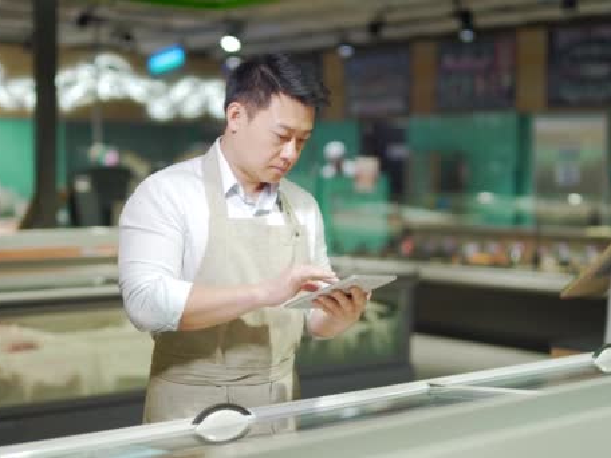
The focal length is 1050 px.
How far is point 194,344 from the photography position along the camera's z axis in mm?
2427

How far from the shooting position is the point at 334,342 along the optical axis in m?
6.18

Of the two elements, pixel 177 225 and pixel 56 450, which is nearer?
pixel 56 450

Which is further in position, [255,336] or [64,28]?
[64,28]

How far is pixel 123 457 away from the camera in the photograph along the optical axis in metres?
1.79

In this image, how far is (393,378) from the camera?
6.56 meters

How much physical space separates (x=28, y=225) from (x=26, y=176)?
20.0ft

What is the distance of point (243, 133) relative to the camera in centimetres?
241

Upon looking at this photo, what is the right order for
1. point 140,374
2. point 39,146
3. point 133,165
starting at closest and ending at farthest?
point 140,374 → point 39,146 → point 133,165

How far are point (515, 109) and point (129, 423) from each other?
6860 millimetres

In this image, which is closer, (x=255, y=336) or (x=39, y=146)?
(x=255, y=336)

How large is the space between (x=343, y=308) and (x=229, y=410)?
38cm

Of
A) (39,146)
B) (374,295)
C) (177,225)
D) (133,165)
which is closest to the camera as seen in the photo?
(177,225)

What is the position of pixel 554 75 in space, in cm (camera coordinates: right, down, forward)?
(249, -154, 1049)

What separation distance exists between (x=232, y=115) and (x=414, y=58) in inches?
389

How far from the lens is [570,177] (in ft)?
33.8

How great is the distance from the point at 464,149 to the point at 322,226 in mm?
9334

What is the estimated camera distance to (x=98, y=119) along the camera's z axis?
14.2 metres

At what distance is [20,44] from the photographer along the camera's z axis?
13.5 m

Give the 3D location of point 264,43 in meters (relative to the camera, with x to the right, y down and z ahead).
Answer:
(-0.54, -2.47, 13.93)

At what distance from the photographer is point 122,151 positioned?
14522 millimetres

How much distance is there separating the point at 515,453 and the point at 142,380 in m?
3.43

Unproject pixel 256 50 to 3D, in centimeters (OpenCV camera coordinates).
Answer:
(-67, -245, 1433)
